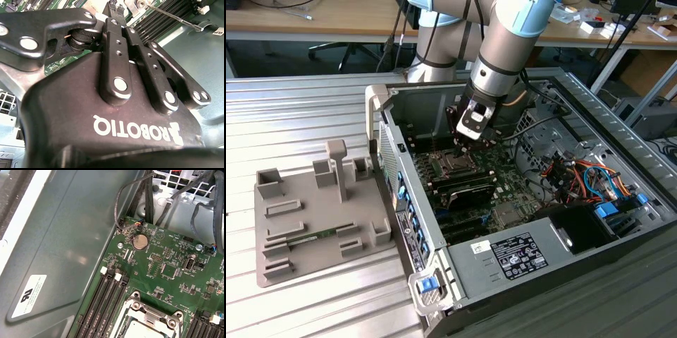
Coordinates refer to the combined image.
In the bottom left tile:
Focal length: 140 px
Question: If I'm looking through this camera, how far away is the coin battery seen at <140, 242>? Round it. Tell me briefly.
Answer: 15 cm, roughly.

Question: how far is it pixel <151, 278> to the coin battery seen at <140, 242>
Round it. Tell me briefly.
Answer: About 4 cm.

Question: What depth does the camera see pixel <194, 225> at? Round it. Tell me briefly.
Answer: Close to 17 cm.

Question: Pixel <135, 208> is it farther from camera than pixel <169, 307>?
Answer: Yes.

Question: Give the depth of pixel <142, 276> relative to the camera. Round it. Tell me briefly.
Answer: Roughly 15 cm from the viewpoint.

